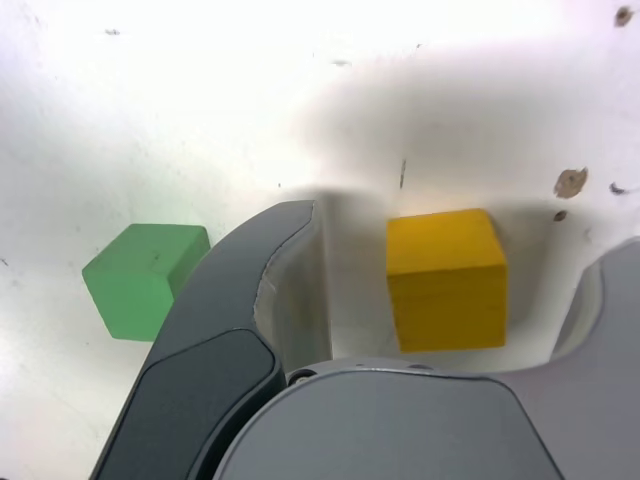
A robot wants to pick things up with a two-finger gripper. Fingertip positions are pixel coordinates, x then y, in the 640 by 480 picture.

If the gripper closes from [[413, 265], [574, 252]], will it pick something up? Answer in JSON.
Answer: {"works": false, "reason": "finger_hits_object"}

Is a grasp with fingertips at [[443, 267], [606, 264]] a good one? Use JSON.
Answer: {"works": false, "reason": "finger_hits_object"}

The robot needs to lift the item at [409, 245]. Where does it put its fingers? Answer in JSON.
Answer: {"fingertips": [[366, 270], [518, 257]]}

